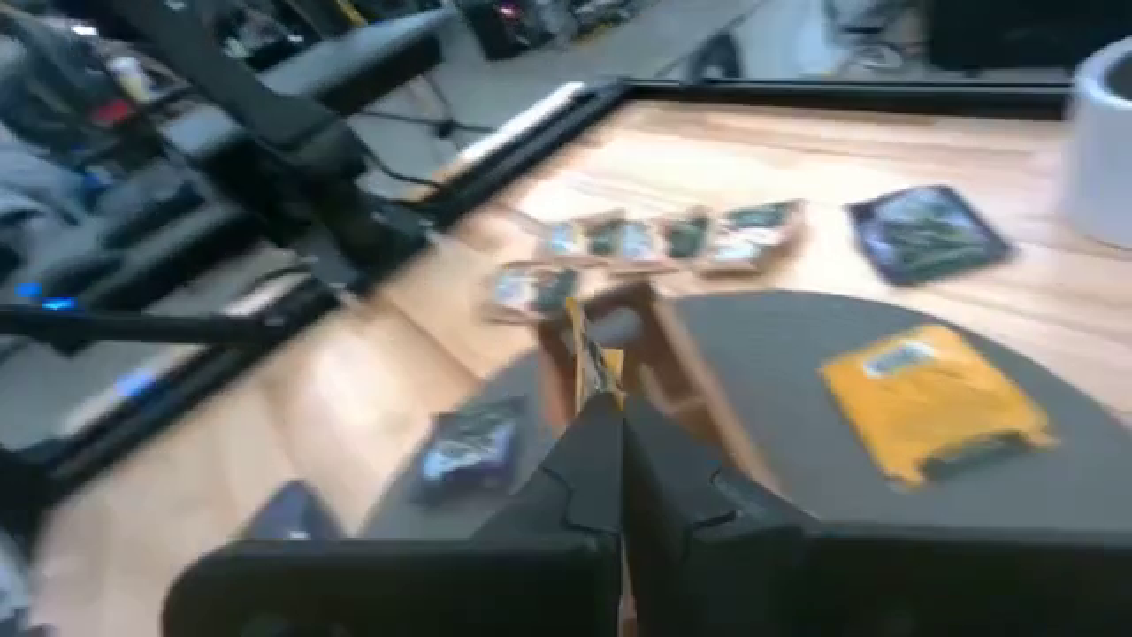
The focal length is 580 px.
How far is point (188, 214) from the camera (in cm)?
83.1
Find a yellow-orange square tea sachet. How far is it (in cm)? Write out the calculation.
Location: (933, 404)
Edge pixels: (858, 430), (1006, 378)
Size in pixels = sqrt((1006 - 858)^2 + (430 - 378)^2) = 157 px
Actual size ≈ 6.6 cm
Distance = focal length * actual size / size in pixels = 580 * 6.6 / 157 = 24.4 cm
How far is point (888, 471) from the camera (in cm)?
24.5
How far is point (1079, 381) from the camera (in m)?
0.246
